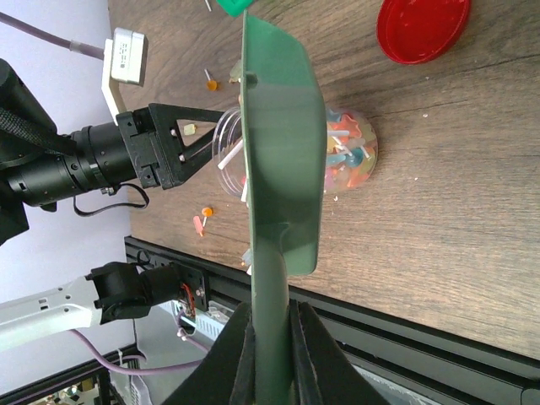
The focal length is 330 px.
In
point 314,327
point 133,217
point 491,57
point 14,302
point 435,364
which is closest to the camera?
point 314,327

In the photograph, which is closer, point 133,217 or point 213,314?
point 213,314

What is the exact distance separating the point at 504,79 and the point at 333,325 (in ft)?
0.855

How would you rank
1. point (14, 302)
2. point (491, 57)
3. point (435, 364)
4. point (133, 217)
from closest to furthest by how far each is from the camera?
1. point (491, 57)
2. point (435, 364)
3. point (14, 302)
4. point (133, 217)

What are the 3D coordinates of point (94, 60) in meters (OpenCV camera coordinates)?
(-0.410, -0.336, 0.770)

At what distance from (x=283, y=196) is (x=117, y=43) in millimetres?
244

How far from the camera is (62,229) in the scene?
74.0 cm

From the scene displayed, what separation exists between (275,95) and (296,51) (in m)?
0.031

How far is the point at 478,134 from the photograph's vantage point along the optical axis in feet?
0.744

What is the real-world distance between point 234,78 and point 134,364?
784 mm

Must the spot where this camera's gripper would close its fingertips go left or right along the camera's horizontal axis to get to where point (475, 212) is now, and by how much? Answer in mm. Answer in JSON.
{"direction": "right", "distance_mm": 147}

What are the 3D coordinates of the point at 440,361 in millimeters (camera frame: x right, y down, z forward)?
(138, 128, 262)

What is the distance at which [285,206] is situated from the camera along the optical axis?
0.340ft

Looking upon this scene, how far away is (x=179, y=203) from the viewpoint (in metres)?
0.579

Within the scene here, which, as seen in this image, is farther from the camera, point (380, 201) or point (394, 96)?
point (380, 201)

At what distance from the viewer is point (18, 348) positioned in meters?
0.702

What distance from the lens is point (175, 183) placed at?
0.267 m

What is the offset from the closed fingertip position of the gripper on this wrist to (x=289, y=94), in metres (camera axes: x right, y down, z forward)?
(0.005, -0.066, 0.000)

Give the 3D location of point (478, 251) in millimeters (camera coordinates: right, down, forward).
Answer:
(152, 35, 235)

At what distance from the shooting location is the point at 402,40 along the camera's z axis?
25.6cm

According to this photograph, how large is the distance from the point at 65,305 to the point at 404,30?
516 mm

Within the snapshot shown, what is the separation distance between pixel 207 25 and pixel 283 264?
457 mm

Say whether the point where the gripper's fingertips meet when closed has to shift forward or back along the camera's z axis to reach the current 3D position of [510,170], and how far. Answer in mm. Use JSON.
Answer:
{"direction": "forward", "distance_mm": 120}

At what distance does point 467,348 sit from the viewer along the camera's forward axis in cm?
24.7

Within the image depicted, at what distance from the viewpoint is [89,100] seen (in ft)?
2.519

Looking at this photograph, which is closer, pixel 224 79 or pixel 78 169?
pixel 78 169

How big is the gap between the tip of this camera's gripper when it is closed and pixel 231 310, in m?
0.415
